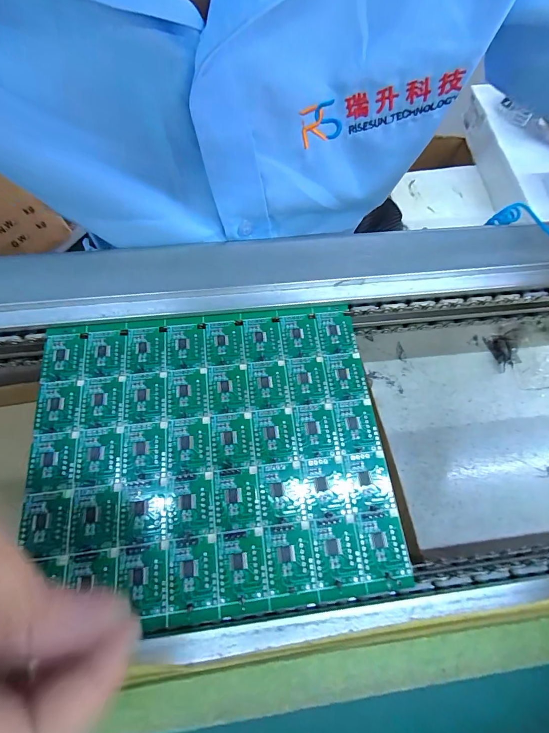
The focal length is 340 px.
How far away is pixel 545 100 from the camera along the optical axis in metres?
0.177

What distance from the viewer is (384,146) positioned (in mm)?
193

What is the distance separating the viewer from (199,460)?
6.62 inches

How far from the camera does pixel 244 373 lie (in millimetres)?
187

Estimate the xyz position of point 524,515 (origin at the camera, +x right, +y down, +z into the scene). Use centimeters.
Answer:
(19.2, 11.5, 26.1)

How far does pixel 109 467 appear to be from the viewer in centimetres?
16.5

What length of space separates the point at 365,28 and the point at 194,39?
0.083 meters

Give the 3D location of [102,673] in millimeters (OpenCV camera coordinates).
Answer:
(-48, 84, 93)

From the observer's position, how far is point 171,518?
0.158 m

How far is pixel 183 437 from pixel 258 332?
7.1cm

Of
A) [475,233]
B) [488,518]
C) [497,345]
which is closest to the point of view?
[475,233]

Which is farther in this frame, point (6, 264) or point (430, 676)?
point (6, 264)

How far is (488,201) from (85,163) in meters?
0.630

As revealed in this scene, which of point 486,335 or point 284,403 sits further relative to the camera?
point 486,335

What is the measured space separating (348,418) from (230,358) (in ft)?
0.238

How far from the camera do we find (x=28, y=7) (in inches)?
5.35

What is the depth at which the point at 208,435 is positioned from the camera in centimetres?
17.3

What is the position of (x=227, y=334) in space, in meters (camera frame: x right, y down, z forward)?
(-0.028, -0.019, 0.195)

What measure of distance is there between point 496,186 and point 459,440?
0.501 m

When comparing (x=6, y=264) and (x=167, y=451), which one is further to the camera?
(x=6, y=264)

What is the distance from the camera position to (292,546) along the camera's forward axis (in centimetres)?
15.6

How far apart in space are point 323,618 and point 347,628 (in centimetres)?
1.0

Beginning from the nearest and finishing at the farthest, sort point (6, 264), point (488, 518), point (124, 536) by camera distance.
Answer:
point (124, 536) < point (6, 264) < point (488, 518)
